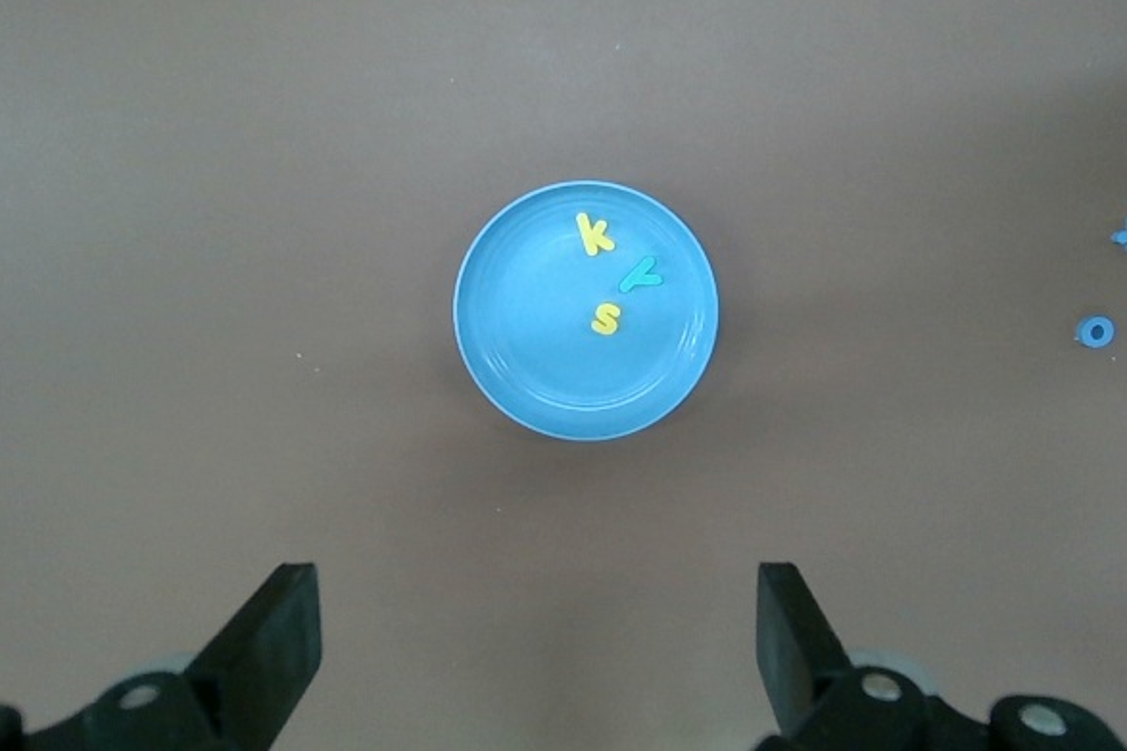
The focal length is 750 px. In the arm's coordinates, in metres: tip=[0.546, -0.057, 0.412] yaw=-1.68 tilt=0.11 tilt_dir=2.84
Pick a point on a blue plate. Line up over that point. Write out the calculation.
Blue plate: pixel (588, 290)
Going straight down, the gripper lands at: (585, 276)
Offset right in the picture ≈ 0.002 m
Offset up in the picture ≈ -0.012 m
Picture right, in the arm's axes = (cos(yaw), sin(yaw)) = (cos(-1.68), sin(-1.68)) = (-0.109, -0.994)
Picture up, in the arm's axes = (-sin(yaw), cos(yaw)) = (0.994, -0.109)
Move = offset right · picture right + offset up · picture up = 0.002 · (-0.109, -0.994) + (-0.012) · (0.994, -0.109) = (-0.012, -0.001) m
New position = tip + move = (0.546, -0.057) + (-0.012, -0.001) = (0.534, -0.058) m
Distance to move = √((-0.012)² + (-0.001)²) = 0.012 m
Lined up already (within 0.02 m)? 0.012 < 0.02, so yes
